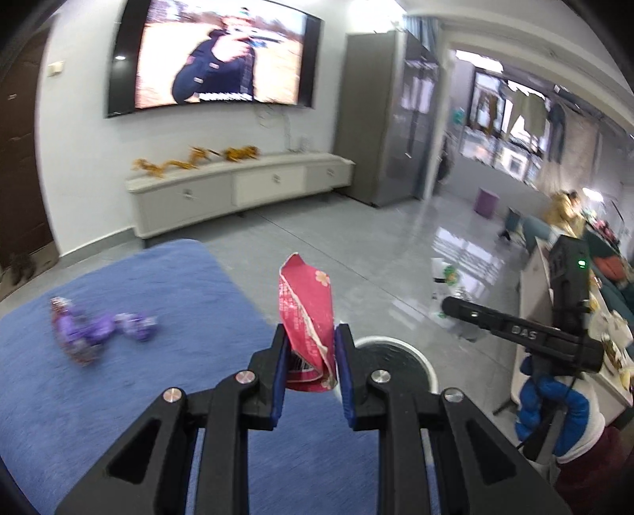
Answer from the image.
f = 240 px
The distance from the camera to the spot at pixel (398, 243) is 165 cm.
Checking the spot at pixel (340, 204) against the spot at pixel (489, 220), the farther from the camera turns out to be the spot at pixel (489, 220).
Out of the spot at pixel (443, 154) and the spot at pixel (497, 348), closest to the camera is the spot at pixel (497, 348).
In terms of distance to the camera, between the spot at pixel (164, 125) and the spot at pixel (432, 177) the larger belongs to the spot at pixel (432, 177).
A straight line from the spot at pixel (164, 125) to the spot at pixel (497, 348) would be 221 cm long.
